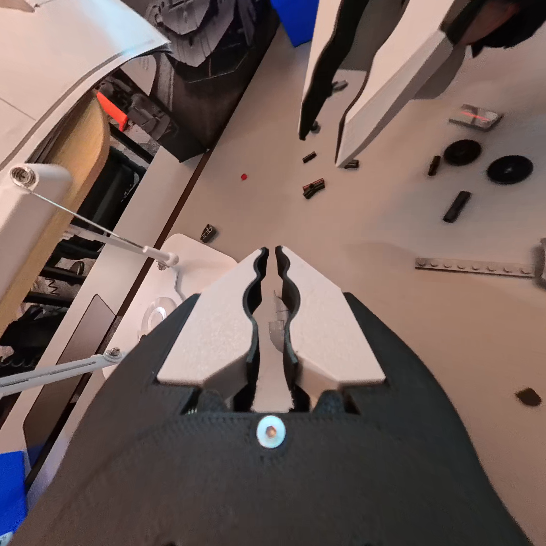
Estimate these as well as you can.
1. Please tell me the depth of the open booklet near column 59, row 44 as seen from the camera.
Approx. 146 mm.
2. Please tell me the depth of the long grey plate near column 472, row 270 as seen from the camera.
Approx. 162 mm.
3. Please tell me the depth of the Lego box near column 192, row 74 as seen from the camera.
Approx. 316 mm.
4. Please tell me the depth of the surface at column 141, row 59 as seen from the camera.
Approx. 203 mm.
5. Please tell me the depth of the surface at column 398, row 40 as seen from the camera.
Approx. 97 mm.
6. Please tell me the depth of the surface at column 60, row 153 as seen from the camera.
Approx. 150 mm.
